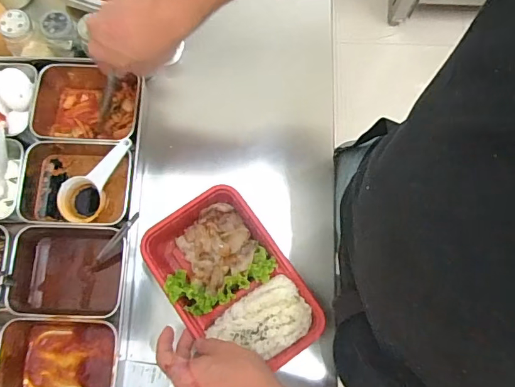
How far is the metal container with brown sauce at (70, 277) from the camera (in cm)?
54.7
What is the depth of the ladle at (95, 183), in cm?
56.2
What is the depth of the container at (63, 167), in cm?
57.6
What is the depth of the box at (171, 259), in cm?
54.3
